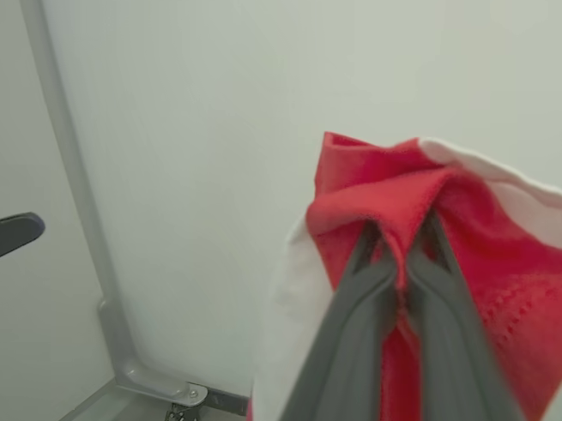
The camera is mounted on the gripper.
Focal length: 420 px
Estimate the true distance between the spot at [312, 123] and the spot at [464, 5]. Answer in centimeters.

24

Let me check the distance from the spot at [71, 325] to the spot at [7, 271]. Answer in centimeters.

15

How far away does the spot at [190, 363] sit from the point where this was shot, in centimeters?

89

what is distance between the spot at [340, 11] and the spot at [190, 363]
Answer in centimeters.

71

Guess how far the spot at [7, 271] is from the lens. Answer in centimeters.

75

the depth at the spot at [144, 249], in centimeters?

83

